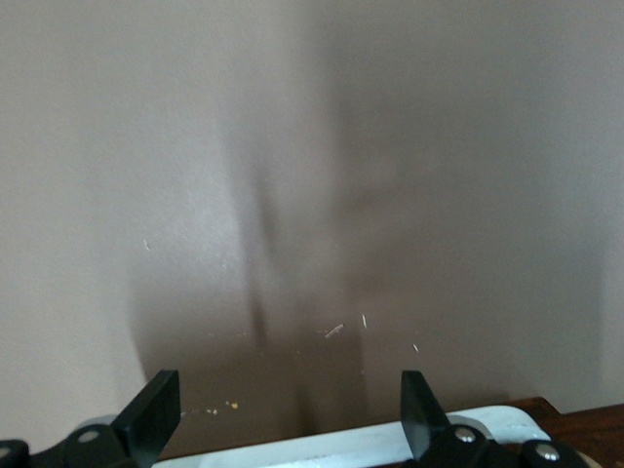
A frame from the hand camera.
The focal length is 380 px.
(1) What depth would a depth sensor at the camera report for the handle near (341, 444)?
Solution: 141 millimeters.
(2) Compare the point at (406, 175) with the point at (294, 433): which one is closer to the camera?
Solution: The point at (406, 175).
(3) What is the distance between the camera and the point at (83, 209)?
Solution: 259 millimeters.
